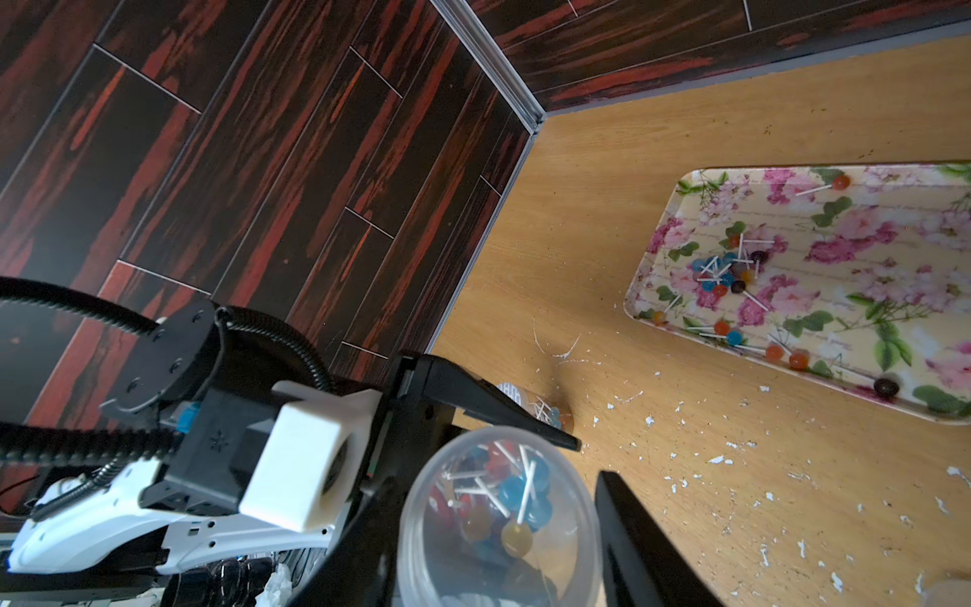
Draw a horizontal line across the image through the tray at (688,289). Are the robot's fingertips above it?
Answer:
No
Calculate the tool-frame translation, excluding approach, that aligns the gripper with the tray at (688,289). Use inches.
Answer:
Right 9.5 in, then down 3.5 in
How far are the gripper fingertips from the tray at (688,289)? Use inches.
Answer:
Around 16.2 in
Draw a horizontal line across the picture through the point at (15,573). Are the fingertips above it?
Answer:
Yes
